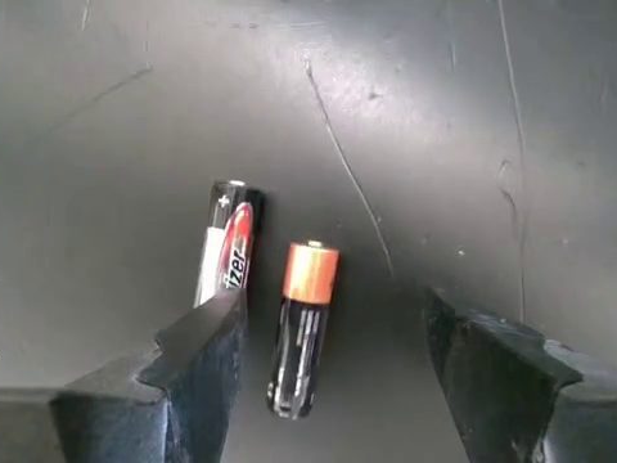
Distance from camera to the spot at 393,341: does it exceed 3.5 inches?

yes

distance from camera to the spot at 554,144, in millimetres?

126 millimetres

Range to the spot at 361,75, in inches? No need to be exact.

5 inches

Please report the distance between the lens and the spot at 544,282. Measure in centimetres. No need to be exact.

13 centimetres

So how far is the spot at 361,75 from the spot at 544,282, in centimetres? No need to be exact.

8 centimetres

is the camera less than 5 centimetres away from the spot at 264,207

no

